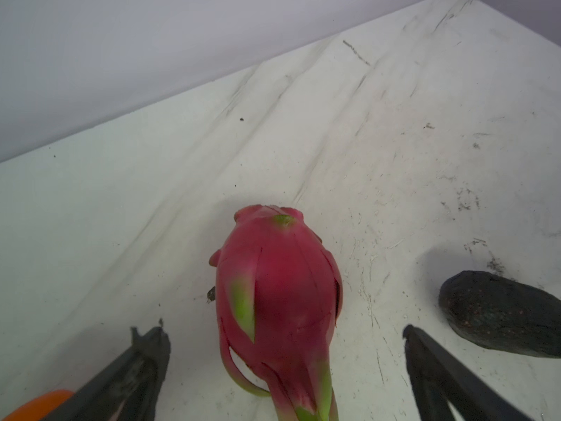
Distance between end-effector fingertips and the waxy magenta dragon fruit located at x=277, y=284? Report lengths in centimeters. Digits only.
4.9
